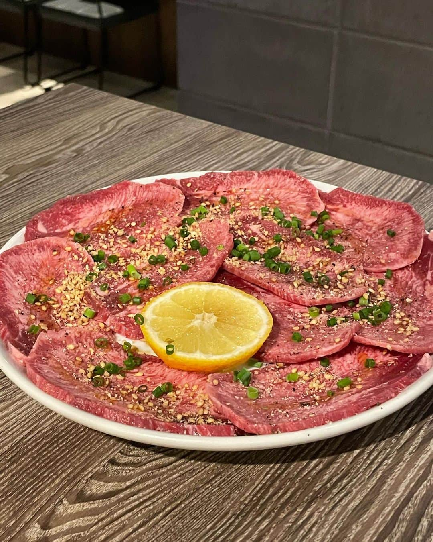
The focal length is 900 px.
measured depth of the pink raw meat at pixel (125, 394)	0.392m
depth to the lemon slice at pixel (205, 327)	0.415m
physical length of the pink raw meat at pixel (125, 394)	0.093m
